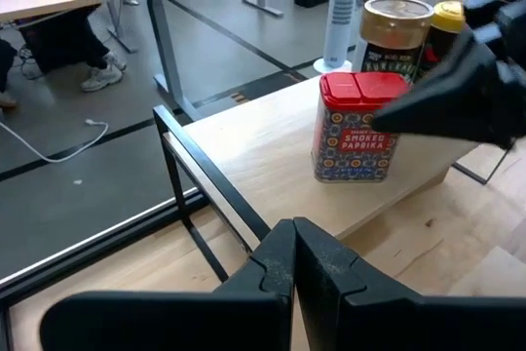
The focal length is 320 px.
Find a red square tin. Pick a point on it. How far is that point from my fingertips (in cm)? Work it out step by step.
Where the fingertips would meet: pixel (289, 233), depth ≈ 11.0 cm
Red square tin: pixel (357, 126), depth ≈ 23.4 cm
Forward = object depth − fingertip depth = 23.4 − 11.0 = 12.4 cm
Right of the fingertips ≈ 6.3 cm
Down from the fingertips ≈ -5.8 cm
Straight-line distance = √(forward² + right² + down²) = √(12.4² + 6.3² + (-5.8)²) = 15.1 cm
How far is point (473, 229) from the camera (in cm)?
41.3
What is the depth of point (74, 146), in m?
1.78
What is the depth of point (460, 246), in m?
0.40
